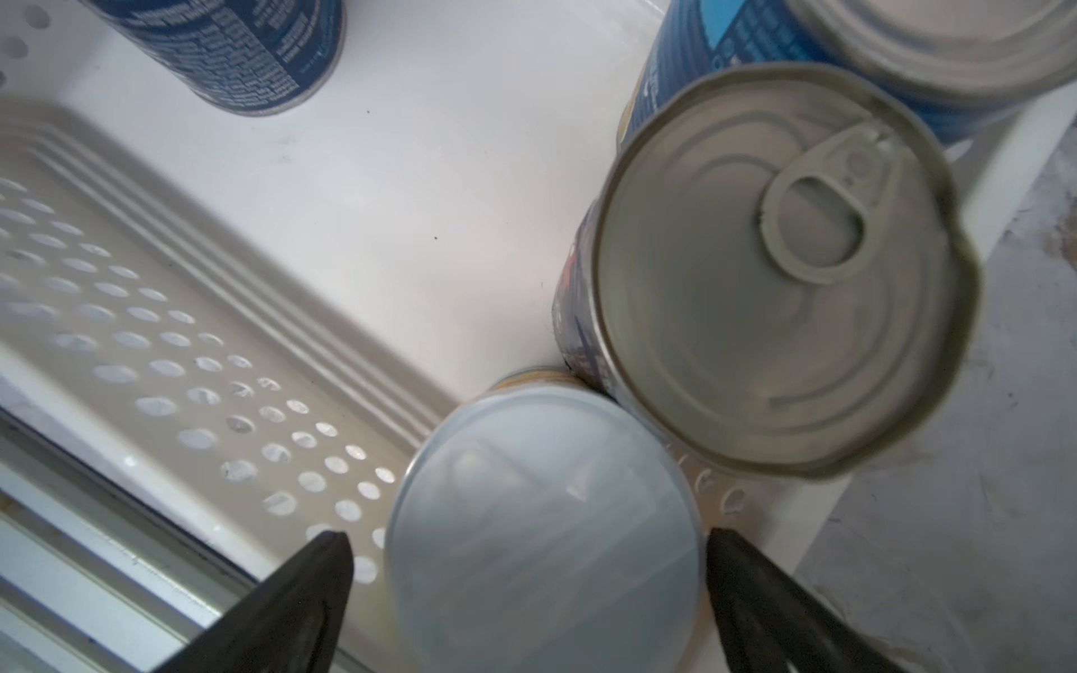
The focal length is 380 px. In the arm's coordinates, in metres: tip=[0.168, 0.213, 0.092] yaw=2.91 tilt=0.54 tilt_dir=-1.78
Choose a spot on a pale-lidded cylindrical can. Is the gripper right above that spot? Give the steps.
Pale-lidded cylindrical can: at (542, 501)
Going straight down, the gripper lands at: (533, 550)
Error right in the image ≈ 0.003 m
Error up in the image ≈ 0.015 m
Image right, in the arm's axes = (cos(yaw), sin(yaw)) = (cos(2.91), sin(2.91)) = (-0.973, 0.230)
Image up, in the arm's axes = (-sin(yaw), cos(yaw)) = (-0.230, -0.973)
Move = error right · image right + error up · image up = 0.003 · (-0.973, 0.230) + 0.015 · (-0.230, -0.973) = (-0.006, -0.014) m
Target = tip + move = (0.168, 0.213) + (-0.006, -0.014) = (0.162, 0.199) m
Length of the move = √((-0.006)² + (-0.014)²) = 0.015 m
Lined up (within 0.02 m)? 0.015 < 0.02, so yes
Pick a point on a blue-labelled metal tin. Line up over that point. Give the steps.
Blue-labelled metal tin: at (774, 273)
Going straight down, the gripper lands at: (533, 550)
Error right in the image ≈ 0.047 m
Error up in the image ≈ 0.060 m
Image right, in the arm's axes = (cos(yaw), sin(yaw)) = (cos(2.91), sin(2.91)) = (-0.973, 0.230)
Image up, in the arm's axes = (-sin(yaw), cos(yaw)) = (-0.230, -0.973)
Move = error right · image right + error up · image up = 0.047 · (-0.973, 0.230) + 0.060 · (-0.230, -0.973) = (-0.060, -0.048) m
Target = tip + move = (0.168, 0.213) + (-0.060, -0.048) = (0.108, 0.165) m
Length of the move = √((-0.060)² + (-0.048)²) = 0.077 m
Lined up already (within 0.02 m)? 0.077 ≥ 0.02, so no
